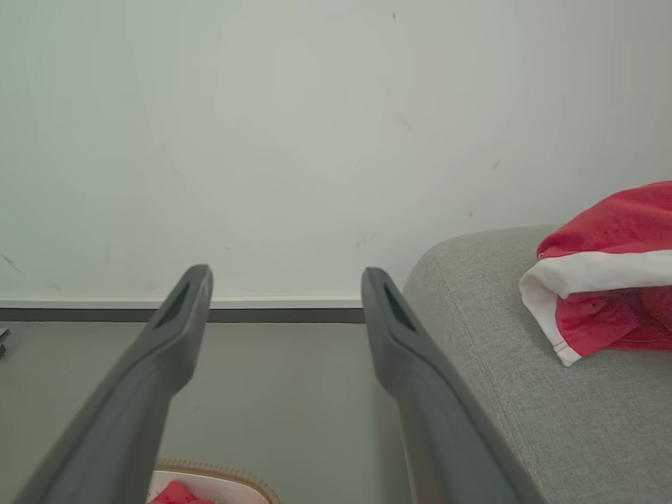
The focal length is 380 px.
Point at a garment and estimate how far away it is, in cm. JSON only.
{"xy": [652, 277], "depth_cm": 22.4}
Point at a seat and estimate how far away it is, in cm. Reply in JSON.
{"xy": [574, 426], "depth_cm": 23.9}
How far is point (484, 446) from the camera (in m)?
0.062
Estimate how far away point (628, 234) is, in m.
0.258
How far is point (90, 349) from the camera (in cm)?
86.6
